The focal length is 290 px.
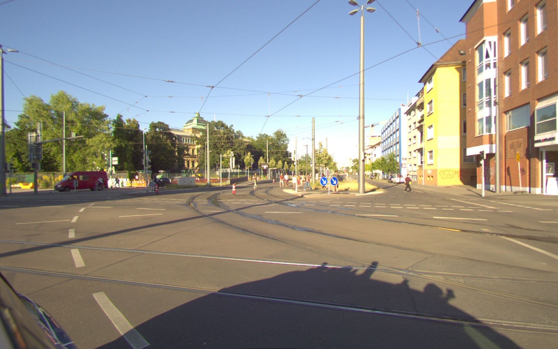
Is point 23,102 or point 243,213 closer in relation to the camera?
point 243,213

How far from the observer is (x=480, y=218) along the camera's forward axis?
9.49 metres

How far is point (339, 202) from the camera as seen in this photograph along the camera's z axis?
51.4 feet

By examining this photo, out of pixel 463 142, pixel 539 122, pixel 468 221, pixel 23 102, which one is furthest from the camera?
pixel 23 102

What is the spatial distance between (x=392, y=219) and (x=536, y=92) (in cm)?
1945

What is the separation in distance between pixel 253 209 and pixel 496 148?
21.3 metres

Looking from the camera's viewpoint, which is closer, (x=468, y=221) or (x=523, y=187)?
(x=468, y=221)

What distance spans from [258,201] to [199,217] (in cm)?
686

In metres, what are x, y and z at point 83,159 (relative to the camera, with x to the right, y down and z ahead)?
(-45.90, -3.28, 69.58)

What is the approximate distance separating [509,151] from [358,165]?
41.3 feet

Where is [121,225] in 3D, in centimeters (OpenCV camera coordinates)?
(-481, 160, 914)

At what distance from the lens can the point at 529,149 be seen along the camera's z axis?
21.3 meters

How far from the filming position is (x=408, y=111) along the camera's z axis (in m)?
62.1

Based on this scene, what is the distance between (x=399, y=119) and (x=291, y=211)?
7002 cm

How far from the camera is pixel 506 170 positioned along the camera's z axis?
946 inches

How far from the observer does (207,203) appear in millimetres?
16024

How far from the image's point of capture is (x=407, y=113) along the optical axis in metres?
64.0

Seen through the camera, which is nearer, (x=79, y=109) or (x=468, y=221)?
(x=468, y=221)

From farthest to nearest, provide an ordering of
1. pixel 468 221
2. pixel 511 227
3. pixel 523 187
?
pixel 523 187
pixel 468 221
pixel 511 227

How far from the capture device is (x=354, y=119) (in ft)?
75.0

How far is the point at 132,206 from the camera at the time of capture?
15.0 m

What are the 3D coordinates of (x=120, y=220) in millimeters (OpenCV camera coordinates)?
(-5512, 1610, 10369)

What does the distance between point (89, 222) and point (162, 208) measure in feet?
13.7
